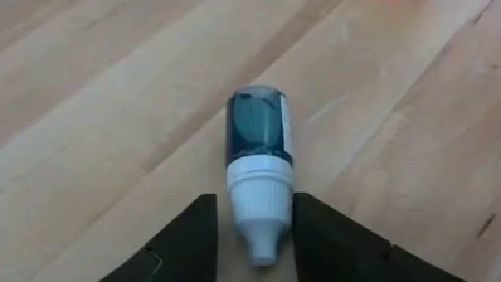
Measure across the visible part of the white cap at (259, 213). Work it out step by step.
Real size ~ 2.7 cm
Edges: (259, 155), (259, 266)
Size in the image = 266 - 155 = 111 px
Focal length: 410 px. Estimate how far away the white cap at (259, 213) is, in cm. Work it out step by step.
Depth = focal length * real size / size in the image = 410 * 2.7 / 111 = 10.0 cm
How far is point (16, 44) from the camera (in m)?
0.162
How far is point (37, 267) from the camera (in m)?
0.107
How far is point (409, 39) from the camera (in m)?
0.149
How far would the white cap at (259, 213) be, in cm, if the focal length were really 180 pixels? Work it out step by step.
Depth = focal length * real size / size in the image = 180 * 2.7 / 111 = 4.4 cm
